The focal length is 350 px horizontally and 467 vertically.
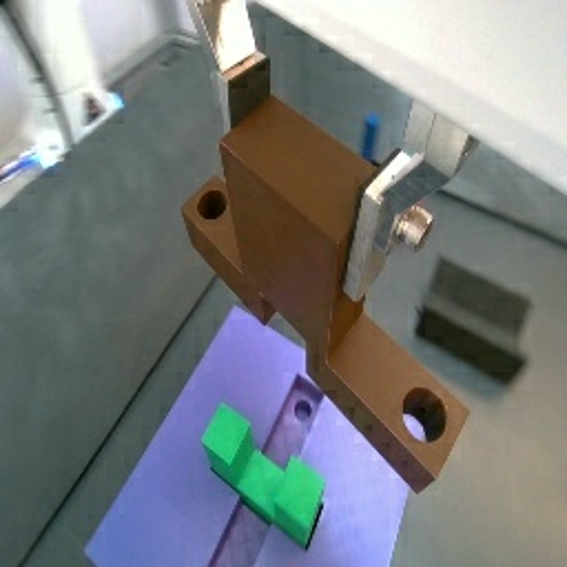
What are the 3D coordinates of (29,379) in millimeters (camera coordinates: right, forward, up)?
(-253, 351, -72)

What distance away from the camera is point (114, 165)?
0.42 metres

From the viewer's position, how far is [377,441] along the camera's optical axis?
0.19 meters

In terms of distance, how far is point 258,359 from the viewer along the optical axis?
0.38 metres

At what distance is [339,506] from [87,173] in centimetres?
38.0

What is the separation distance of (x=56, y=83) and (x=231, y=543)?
0.54 m

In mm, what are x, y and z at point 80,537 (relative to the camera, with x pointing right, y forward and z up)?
(-201, 352, -194)

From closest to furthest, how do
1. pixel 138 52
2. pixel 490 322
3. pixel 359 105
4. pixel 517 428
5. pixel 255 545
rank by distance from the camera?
pixel 255 545 → pixel 517 428 → pixel 490 322 → pixel 359 105 → pixel 138 52

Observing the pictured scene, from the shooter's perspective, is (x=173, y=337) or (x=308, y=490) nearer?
(x=308, y=490)

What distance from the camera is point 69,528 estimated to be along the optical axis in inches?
14.03

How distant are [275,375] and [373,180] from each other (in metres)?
0.28

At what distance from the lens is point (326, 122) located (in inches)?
25.89

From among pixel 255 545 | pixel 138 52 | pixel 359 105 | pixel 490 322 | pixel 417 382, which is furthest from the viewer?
pixel 138 52

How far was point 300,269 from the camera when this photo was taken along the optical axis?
0.502 feet

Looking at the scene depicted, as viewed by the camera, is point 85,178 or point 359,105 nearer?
point 85,178

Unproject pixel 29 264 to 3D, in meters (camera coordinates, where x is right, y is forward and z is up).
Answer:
(-0.256, 0.355, 0.017)

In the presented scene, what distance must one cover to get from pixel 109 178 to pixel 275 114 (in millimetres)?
330

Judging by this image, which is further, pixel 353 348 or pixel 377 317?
pixel 377 317

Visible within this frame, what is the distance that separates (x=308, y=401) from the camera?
1.249 ft

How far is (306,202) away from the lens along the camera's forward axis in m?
0.13

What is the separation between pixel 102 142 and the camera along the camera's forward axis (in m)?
0.41

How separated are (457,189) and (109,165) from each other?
0.53m

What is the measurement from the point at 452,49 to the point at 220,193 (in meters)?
0.20
